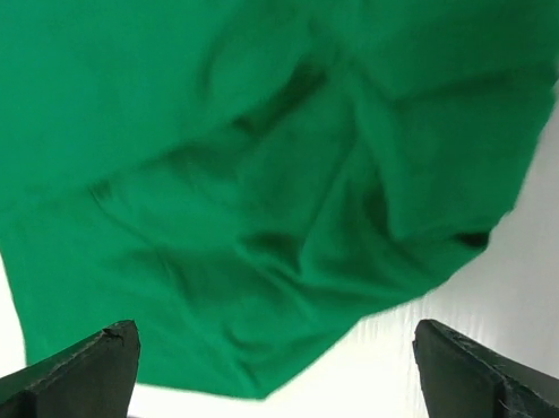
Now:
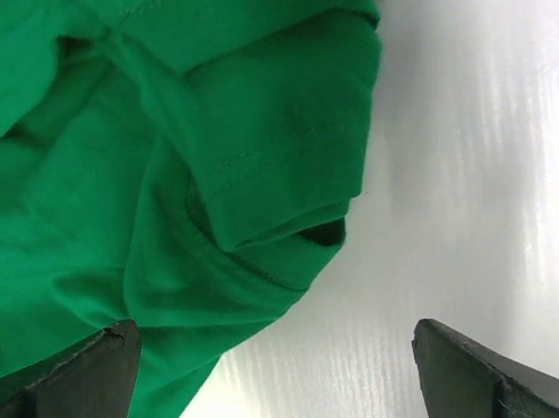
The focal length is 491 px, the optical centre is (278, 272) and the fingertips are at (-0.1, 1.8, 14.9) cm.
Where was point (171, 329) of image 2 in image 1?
[328, 289]
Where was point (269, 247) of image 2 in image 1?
[427, 241]
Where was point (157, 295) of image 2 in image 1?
[325, 261]
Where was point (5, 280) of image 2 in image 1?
[203, 229]
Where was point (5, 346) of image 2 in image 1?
[191, 279]
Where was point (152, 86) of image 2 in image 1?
[366, 104]
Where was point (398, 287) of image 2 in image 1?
[511, 284]
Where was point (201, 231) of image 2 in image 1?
[371, 219]
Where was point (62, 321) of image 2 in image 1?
[237, 268]
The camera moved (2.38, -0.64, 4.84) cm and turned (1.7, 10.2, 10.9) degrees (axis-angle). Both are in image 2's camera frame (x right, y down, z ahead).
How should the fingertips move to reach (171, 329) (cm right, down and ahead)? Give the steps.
Same point in image 1: (328, 289)
Lens distortion: small
With the camera's turn undone = (328, 289) rotated by (-1.7, -10.2, -10.9) degrees = (245, 302)
Shift in x = 245 − 171 = 74 px
Pixels from centre = 245 − 278 = -33 px
Depth = (focal length × move right − pixels from centre × move ahead) / shift = (491 × 2.38 − (-33) × 4.84) / 74 = (1168.58 − (-159.72)) / 74 = 1328.3 / 74 = 17.9 cm
Right of the camera = (x − centre x) × depth / focal length = (171 − 278) × 17.9 / 491 = -3.9 cm
Down from the camera = (y − centre y) × depth / focal length = (329 − 272) × 17.9 / 491 = 2.1 cm
From the fingertips = (right, down, depth) − fingertips = (-3.9, 2.1, 17.9) − (-0.1, 1.8, 14.9) = (-3.8, 0.3, 3.0) cm
Between the fingers? no
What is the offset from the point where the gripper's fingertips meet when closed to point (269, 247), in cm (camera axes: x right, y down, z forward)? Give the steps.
Same point in image 1: (427, 241)
Lens distortion: small
With the camera's turn undone = (427, 241) rotated by (-1.7, -10.2, -10.9) degrees = (329, 238)
Shift in x = 329 − 269 = 60 px
Pixels from centre = 329 − 278 = 51 px
Depth = (focal length × move right − pixels from centre × move ahead) / shift = (491 × 2.38 − 51 × 4.84) / 60 = (1168.58 − 246.84) / 60 = 921.74 / 60 = 15.4 cm
Right of the camera = (x − centre x) × depth / focal length = (269 − 278) × 15.4 / 491 = -0.3 cm
Down from the camera = (y − centre y) × depth / focal length = (247 − 272) × 15.4 / 491 = -0.8 cm
From the fingertips = (right, down, depth) − fingertips = (-0.3, -0.8, 15.4) − (-0.1, 1.8, 14.9) = (-0.2, -2.6, 0.5) cm
Between the fingers? no
